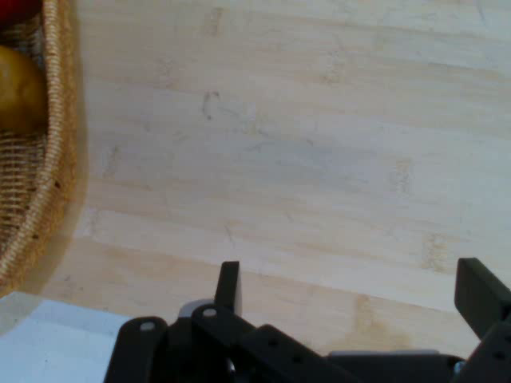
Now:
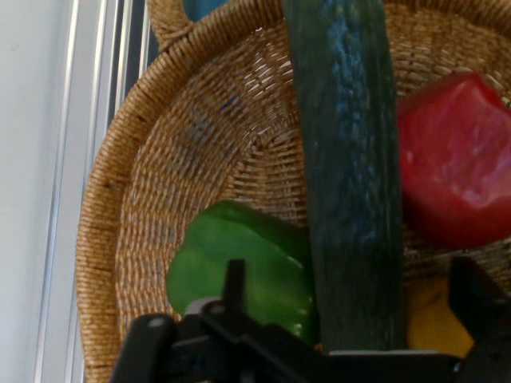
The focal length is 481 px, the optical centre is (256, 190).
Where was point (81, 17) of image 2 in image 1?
out of view
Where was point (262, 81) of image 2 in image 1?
out of view
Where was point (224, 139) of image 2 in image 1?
out of view
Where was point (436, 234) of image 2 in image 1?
out of view
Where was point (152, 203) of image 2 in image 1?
out of view
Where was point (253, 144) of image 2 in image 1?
out of view
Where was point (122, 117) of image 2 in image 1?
out of view
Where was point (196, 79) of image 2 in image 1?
out of view
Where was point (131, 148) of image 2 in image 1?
out of view
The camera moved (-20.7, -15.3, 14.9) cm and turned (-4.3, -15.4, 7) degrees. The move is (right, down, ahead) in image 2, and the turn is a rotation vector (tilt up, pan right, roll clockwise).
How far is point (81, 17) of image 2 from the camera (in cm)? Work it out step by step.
Same point in image 1: out of view, so can't triangulate
Depth by eye ≈ 41.9 cm
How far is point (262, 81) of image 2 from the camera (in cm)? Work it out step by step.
Same point in image 1: out of view, so can't triangulate
Depth by eye ≈ 27.7 cm
